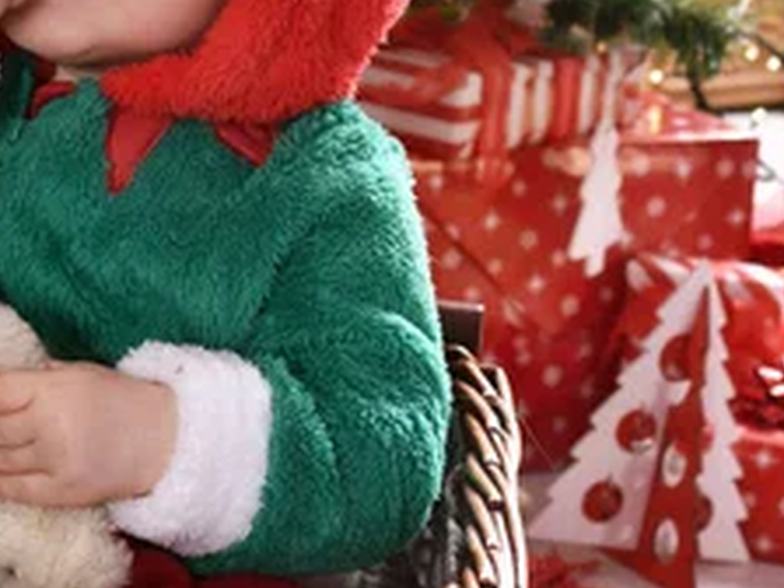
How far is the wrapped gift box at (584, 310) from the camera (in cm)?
200.8
